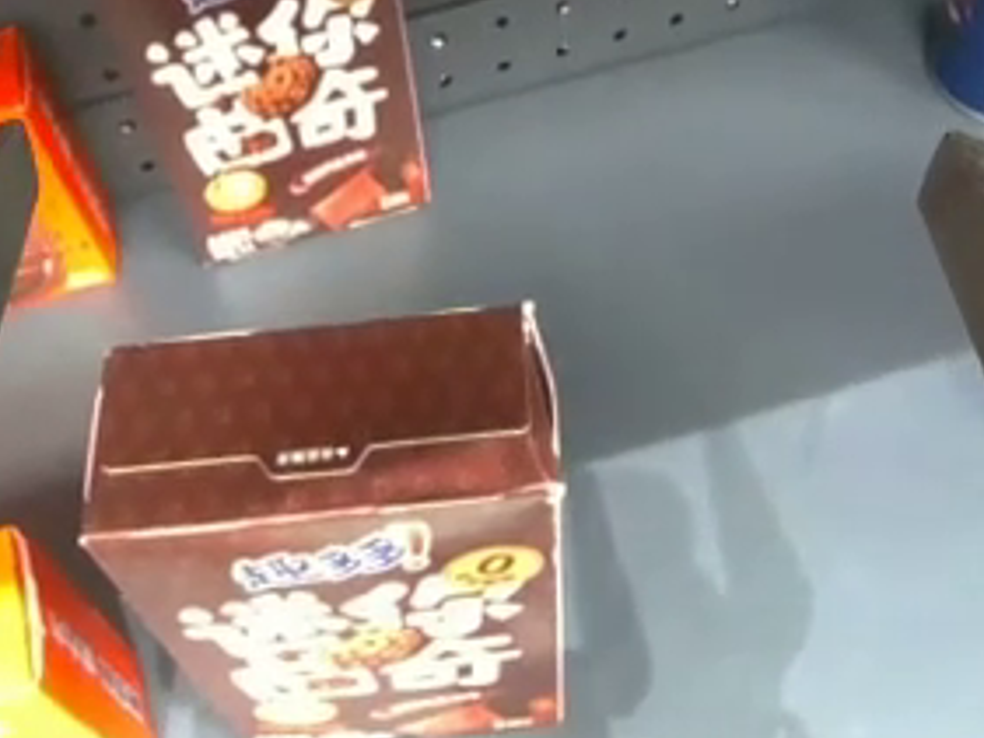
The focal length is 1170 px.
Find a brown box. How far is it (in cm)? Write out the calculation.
Location: (323, 473)
Edge pixels: (97, 558), (557, 513)
Size in pixels = sqrt((557 - 97)^2 + (558 - 513)^2) = 462 px
Real size: about 8.6 cm
Depth = focal length * real size / size in pixels = 1170 * 8.6 / 462 = 21.8 cm
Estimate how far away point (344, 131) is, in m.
0.408
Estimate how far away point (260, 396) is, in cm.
22.0
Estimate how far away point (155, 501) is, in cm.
21.2
